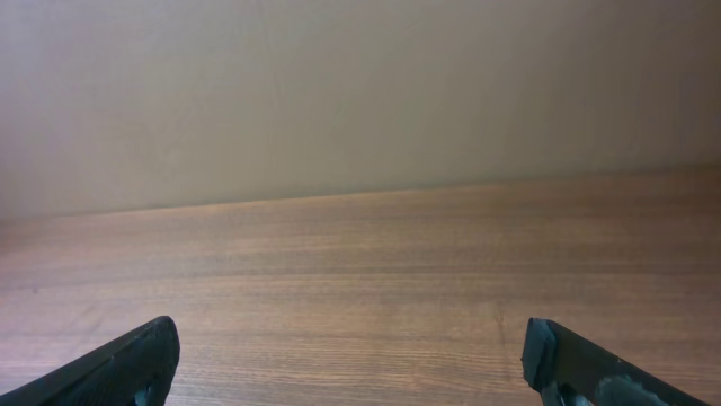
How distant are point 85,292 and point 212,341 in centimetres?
24.5

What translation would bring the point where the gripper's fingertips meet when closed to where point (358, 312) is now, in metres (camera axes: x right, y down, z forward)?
(0.002, 0.078, 0.277)

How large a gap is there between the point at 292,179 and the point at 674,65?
0.599 m

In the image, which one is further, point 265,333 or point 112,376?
point 265,333

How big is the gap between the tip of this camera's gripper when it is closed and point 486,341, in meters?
0.263

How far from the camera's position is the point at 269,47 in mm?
565

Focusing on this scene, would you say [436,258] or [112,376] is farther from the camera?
[436,258]

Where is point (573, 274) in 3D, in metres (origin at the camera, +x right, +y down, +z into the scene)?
(0.224, 0.075, 0.375)

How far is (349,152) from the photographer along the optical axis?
625 mm

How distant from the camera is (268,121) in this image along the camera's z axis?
0.620 metres

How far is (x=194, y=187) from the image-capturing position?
70.0 cm

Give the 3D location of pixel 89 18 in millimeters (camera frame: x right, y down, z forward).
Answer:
(-430, -295, 582)

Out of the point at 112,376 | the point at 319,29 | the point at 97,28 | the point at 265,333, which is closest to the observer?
the point at 112,376

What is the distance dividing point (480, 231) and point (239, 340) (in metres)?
0.315

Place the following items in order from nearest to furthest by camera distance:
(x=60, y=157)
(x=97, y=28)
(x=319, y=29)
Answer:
1. (x=319, y=29)
2. (x=97, y=28)
3. (x=60, y=157)

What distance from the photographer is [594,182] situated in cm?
55.1

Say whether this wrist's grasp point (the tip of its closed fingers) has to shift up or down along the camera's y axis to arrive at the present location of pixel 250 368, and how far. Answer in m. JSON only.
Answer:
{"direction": "down", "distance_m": 0.115}

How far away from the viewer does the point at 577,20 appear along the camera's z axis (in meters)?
0.494

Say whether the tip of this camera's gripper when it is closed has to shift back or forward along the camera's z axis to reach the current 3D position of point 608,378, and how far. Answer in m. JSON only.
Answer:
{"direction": "back", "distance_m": 0.028}

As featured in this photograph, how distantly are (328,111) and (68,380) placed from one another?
56.5 centimetres

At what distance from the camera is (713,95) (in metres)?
0.512

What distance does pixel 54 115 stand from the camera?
2.199ft

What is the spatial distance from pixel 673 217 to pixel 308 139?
518 millimetres

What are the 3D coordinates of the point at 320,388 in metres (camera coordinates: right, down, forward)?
(-0.030, 0.153, 0.298)

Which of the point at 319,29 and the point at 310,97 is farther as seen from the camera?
the point at 310,97

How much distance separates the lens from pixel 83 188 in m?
0.736

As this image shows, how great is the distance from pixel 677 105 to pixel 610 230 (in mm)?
255
